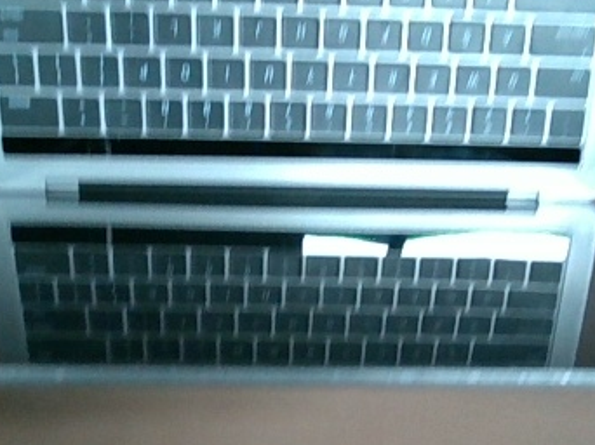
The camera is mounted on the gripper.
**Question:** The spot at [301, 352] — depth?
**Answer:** Roughly 10 inches from the viewpoint.

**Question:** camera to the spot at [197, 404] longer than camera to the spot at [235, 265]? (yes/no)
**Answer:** Yes.

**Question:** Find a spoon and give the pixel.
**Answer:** I'd need a view that shows the spoon, and this one doesn't.

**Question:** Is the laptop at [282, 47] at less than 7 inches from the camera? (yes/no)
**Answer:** No.

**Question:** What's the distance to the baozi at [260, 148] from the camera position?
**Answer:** I can't spot any baozi.

